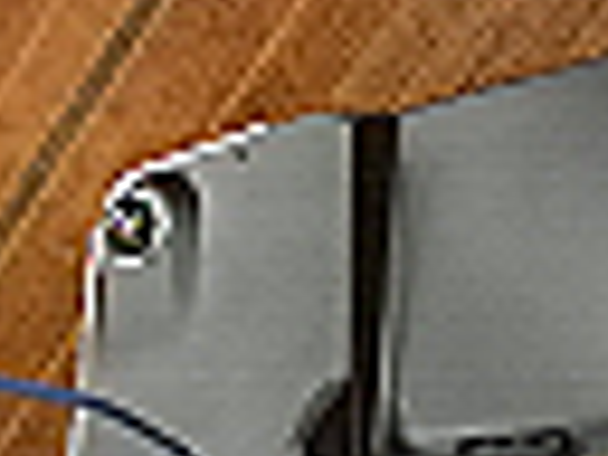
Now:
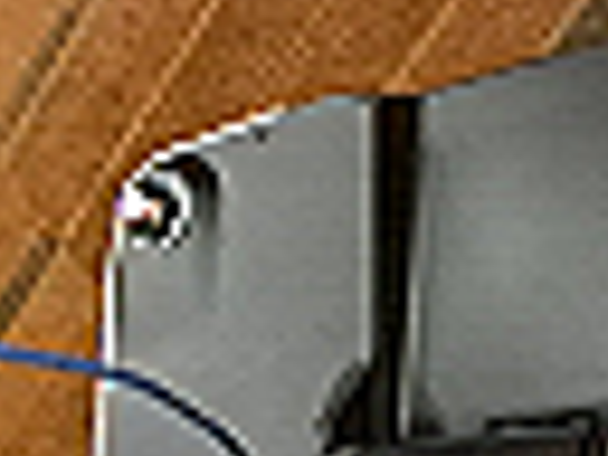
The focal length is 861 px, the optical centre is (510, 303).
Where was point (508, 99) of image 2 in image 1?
[485, 119]
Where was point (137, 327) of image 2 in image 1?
[115, 346]
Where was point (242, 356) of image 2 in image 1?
[219, 372]
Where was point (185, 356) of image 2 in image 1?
[160, 376]
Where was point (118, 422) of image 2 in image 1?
[95, 437]
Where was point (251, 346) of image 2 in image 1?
[228, 362]
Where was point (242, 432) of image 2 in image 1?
[218, 448]
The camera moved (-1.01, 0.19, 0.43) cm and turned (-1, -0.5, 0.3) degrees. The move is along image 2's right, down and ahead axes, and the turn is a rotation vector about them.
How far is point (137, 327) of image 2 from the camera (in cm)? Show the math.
Match in image 1: (115, 346)
Lens distortion: small
Without the rotation = (115, 346) rotated by (1, 0.5, -0.3) degrees = (125, 333)
Disparity in x = 125 - 137 = -12 px
Pixels from centre = 125 - 510 = -385 px
Depth = (focal length * move right - pixels from centre * move ahead) / disparity = (861 * (-1.01) - (-385) * 0.43) / (-12) = (-869.61 - (-165.55)) / (-12) = -704.06 / (-12) = 58.7 cm
